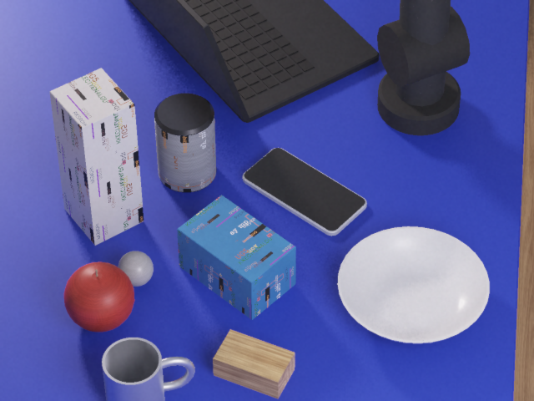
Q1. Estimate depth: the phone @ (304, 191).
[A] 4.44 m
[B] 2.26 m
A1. [B] 2.26 m

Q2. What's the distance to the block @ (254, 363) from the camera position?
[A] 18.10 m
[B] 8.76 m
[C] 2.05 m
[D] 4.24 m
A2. [C] 2.05 m

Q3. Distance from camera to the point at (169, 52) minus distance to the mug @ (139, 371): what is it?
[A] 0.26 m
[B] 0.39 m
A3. [B] 0.39 m

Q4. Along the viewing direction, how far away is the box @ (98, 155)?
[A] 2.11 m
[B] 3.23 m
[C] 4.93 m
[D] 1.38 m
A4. [A] 2.11 m

